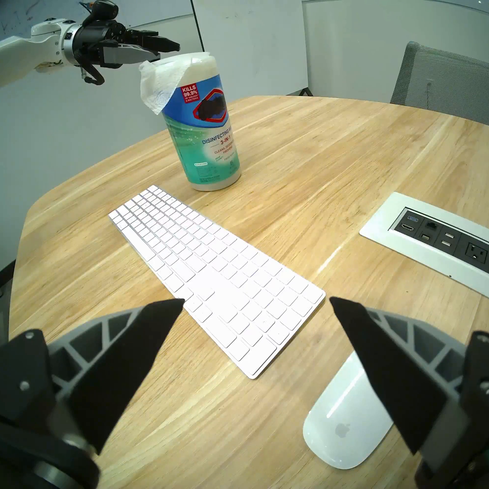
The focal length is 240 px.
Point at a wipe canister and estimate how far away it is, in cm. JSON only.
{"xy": [194, 107], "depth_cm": 34.7}
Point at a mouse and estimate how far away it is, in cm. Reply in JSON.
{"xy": [348, 420], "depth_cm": 16.3}
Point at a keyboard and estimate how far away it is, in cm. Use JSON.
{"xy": [247, 301], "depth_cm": 26.3}
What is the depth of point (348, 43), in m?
2.017
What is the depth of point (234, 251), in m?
0.318
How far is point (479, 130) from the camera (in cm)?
49.6
